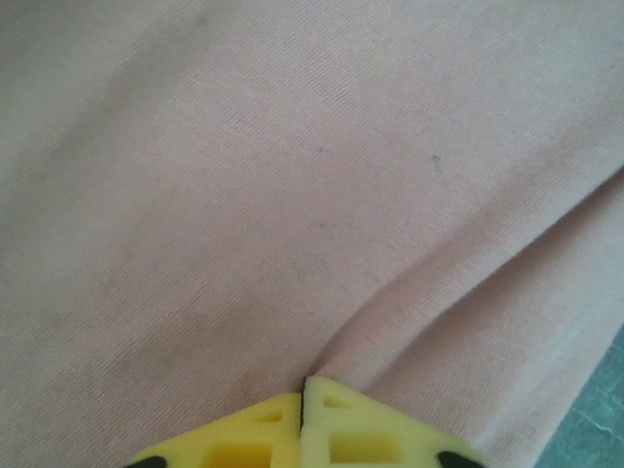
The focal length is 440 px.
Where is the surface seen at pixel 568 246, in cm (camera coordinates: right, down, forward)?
(6.4, 0.3, 11.1)

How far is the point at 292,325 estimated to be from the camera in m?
0.10

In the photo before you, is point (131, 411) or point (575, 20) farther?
point (575, 20)

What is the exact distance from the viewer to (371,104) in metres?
0.11

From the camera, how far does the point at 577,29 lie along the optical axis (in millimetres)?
120

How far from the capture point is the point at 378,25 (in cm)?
10.8

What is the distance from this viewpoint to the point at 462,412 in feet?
0.33

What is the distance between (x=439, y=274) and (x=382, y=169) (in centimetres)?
2.8

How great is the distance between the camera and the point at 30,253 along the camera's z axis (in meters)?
0.09

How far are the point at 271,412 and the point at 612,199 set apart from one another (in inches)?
3.93

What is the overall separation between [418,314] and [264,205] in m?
0.04

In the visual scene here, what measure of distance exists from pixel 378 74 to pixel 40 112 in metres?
0.08

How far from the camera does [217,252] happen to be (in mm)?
100

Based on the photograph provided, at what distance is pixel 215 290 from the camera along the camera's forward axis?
0.10 metres

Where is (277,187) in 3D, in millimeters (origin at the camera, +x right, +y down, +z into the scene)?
(-8, -11, 103)

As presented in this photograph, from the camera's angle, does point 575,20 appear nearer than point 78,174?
No

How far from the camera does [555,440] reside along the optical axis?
104mm

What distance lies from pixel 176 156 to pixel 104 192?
0.059 ft

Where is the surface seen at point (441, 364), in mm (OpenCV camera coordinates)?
(30, 30, 103)

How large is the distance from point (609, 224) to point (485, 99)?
45mm

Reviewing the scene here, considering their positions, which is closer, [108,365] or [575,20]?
[108,365]
